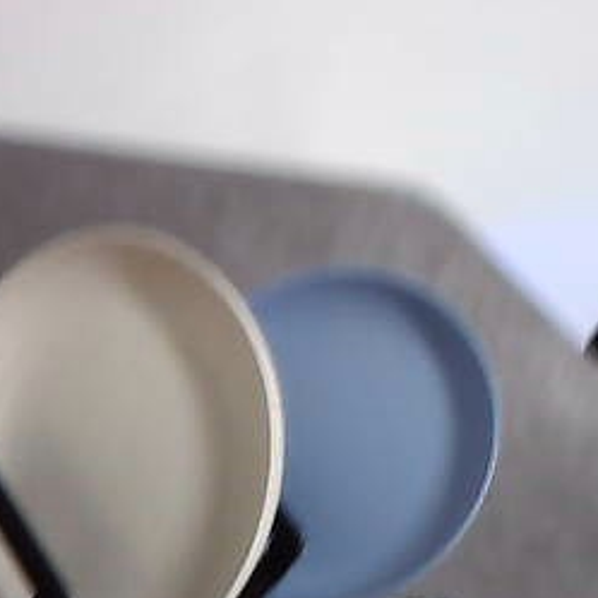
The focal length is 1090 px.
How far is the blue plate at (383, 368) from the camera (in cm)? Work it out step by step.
Actual span: about 18.0 cm
Opposite edges: (373, 269), (386, 595)
Apparent span = sqrt((386 - 373)^2 + (595 - 269)^2) = 326 px
Distance = focal length * actual span / apparent span = 1090 * 18.0 / 326 = 60.2 cm
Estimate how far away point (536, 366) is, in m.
1.023
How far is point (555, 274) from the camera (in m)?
1.499
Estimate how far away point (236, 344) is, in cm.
44.8
